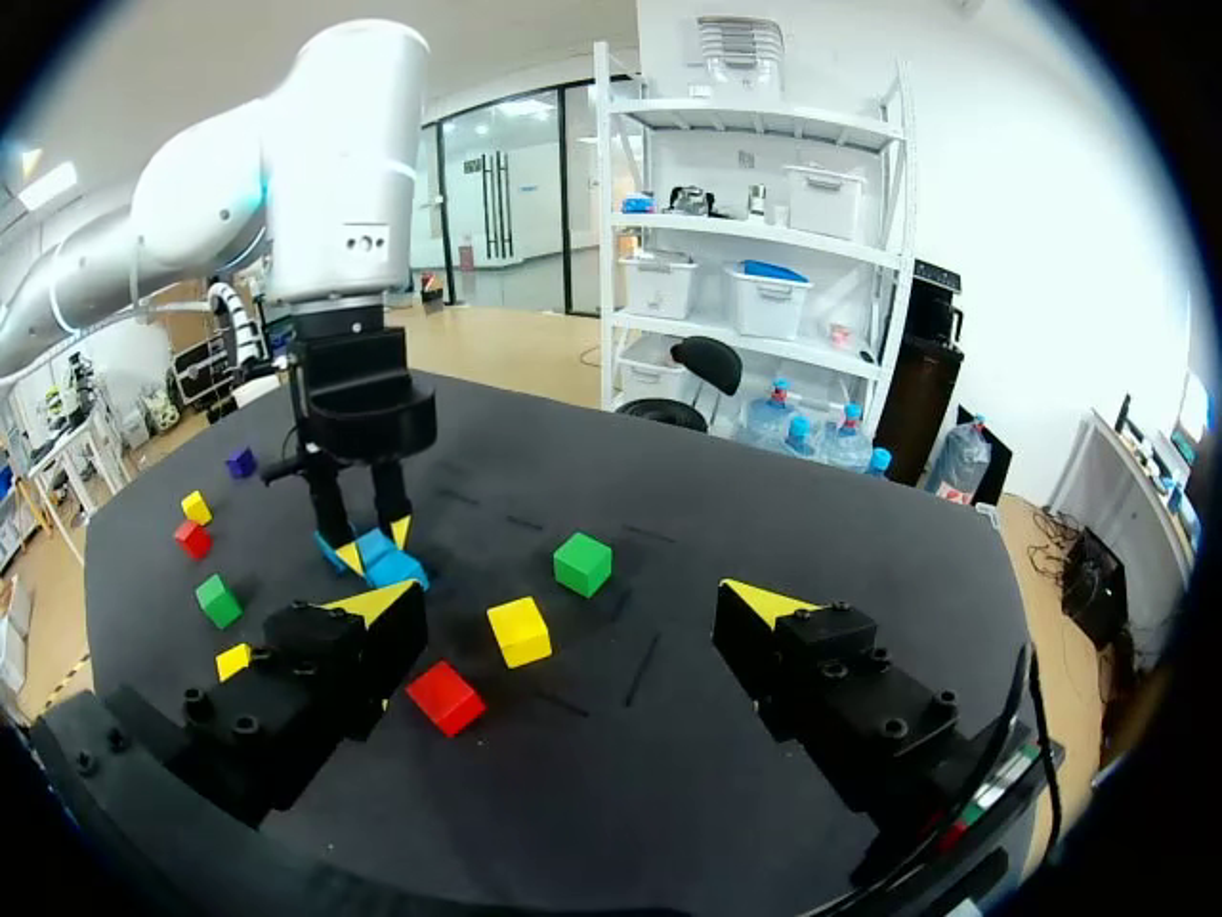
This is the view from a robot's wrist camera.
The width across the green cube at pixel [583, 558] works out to 3.9cm.
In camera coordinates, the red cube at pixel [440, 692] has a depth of 18.1cm.
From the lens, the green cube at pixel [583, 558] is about 27.0cm away.
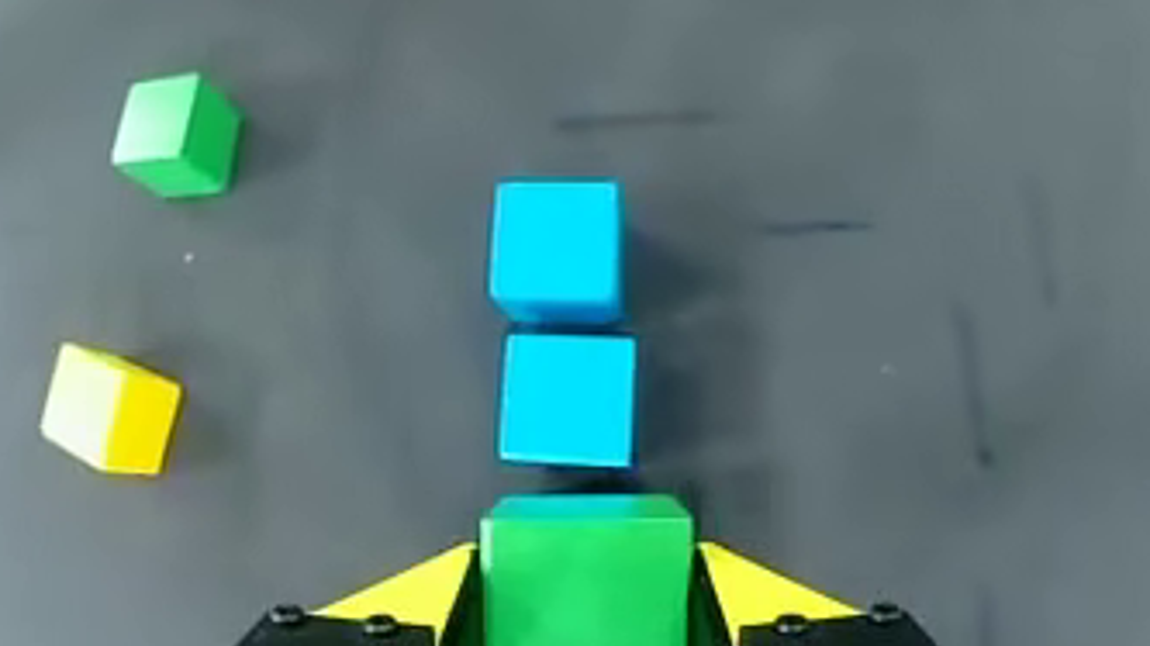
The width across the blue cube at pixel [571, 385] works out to 3.0cm.
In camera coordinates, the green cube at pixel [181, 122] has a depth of 19.1cm.
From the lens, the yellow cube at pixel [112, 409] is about 16.9cm away.
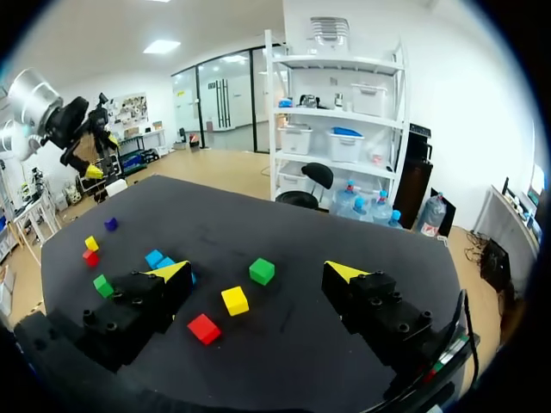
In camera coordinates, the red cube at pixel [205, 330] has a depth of 18.0cm.
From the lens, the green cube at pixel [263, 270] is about 27.3cm away.
